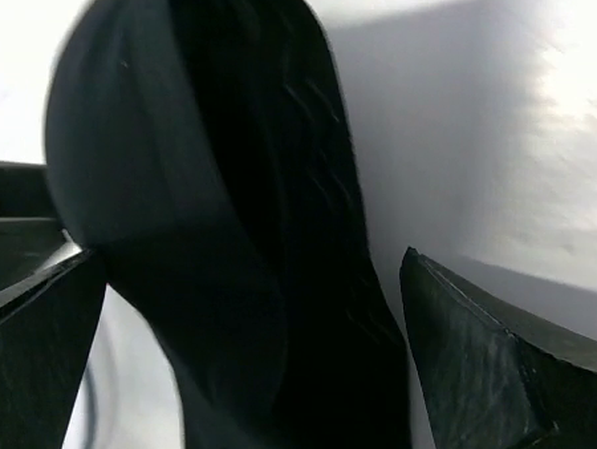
The spot at (394, 191) sits 157 millimeters from the camera.
The spot at (593, 282) sits 120 millimeters from the camera.
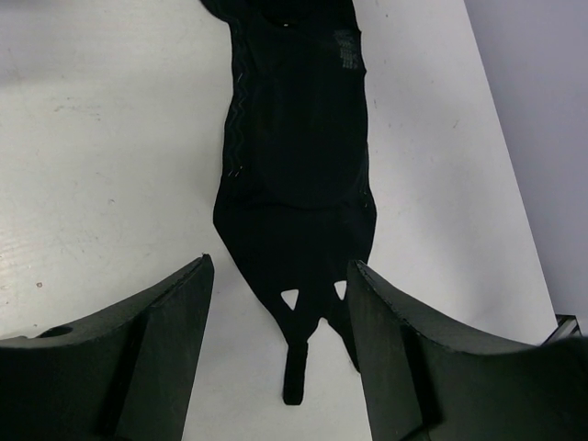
The spot at (205, 118) sits 279 millimeters from the camera.
The spot at (568, 201) sits 539 millimeters from the camera.
